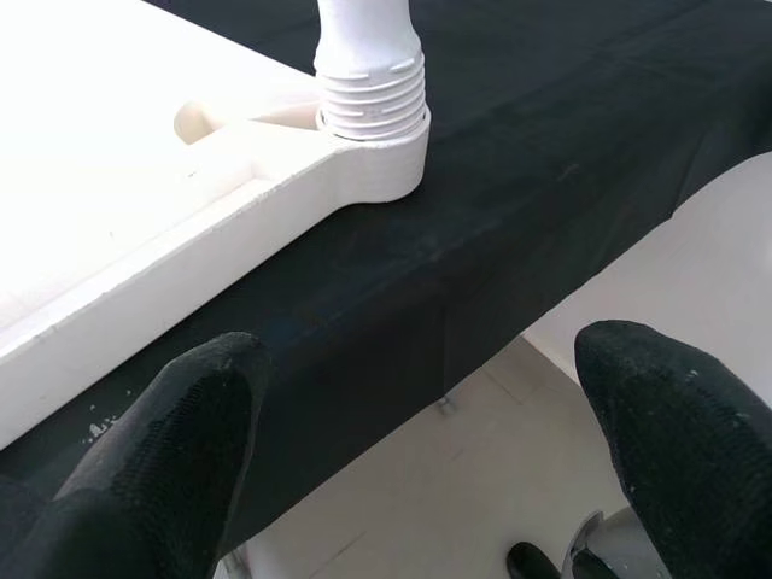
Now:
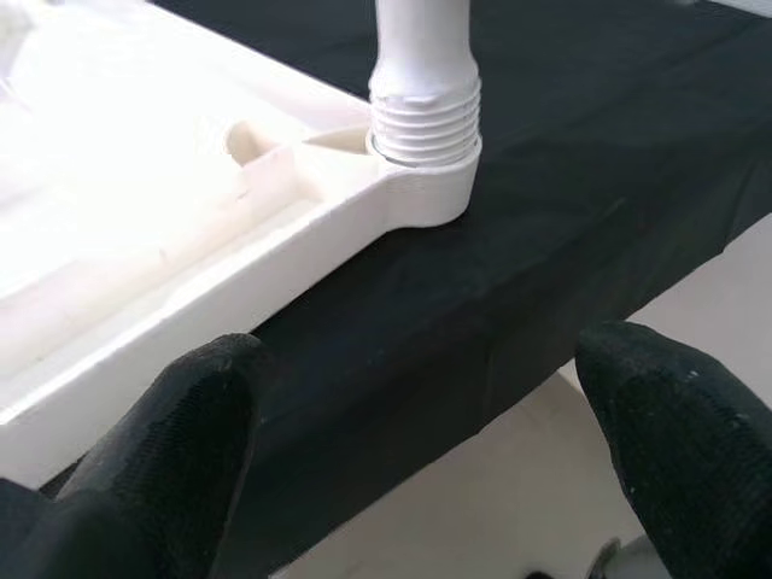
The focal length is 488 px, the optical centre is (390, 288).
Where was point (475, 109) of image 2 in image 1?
[421, 82]
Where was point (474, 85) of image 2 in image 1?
[418, 58]
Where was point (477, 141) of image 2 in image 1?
[425, 115]
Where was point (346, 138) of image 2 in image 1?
[296, 115]
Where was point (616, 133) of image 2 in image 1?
[571, 106]
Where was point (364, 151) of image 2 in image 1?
[314, 128]
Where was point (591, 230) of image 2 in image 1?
[544, 202]
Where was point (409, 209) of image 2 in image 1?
[361, 184]
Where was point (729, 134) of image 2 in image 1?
[680, 105]
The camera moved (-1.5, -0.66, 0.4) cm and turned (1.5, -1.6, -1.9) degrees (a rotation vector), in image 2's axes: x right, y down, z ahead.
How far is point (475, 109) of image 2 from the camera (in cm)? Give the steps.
In image 1: (421, 82)
Lens distortion: small
With the camera's turn undone = (421, 82) rotated by (-1.5, 1.6, 1.9) degrees = (441, 98)
Disparity in x = 441 − 475 = -34 px
Pixels from centre = 441 − 390 = 51 px
Depth = (focal length × move right − pixels from centre × move ahead) / disparity = (488 × (-1.5) − 51 × 0.4) / (-34) = (-732 − 20.4) / (-34) = -752.4 / (-34) = 22.1 cm
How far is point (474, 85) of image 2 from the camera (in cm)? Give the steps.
In image 1: (418, 58)
Lens distortion: small
With the camera's turn undone = (418, 58) rotated by (-1.5, 1.6, 1.9) degrees = (439, 74)
Disparity in x = 439 − 474 = -35 px
Pixels from centre = 439 − 390 = 49 px
Depth = (focal length × move right − pixels from centre × move ahead) / disparity = (488 × (-1.5) − 49 × 0.4) / (-35) = (-732 − 19.6) / (-35) = -751.6 / (-35) = 21.5 cm
